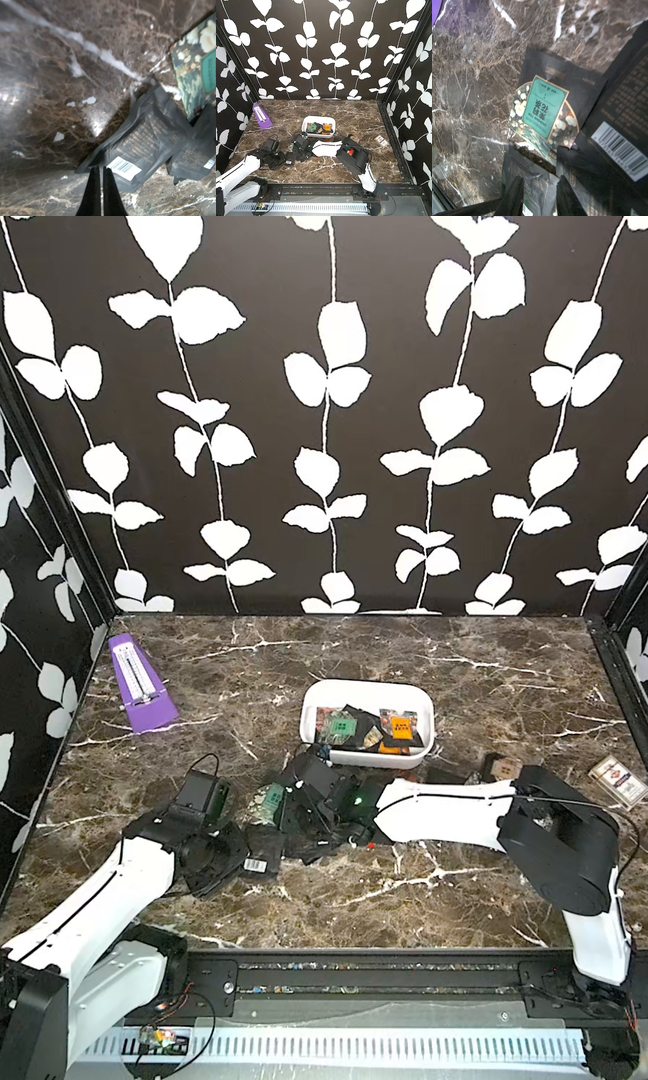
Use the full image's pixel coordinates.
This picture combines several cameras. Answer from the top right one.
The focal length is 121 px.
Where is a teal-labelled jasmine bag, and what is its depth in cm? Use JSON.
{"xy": [544, 108], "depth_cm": 11.4}
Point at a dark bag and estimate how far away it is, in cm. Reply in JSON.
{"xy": [532, 187], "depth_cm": 13.5}
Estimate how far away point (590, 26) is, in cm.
9.2
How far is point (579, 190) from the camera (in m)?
0.10
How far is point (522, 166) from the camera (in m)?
0.14
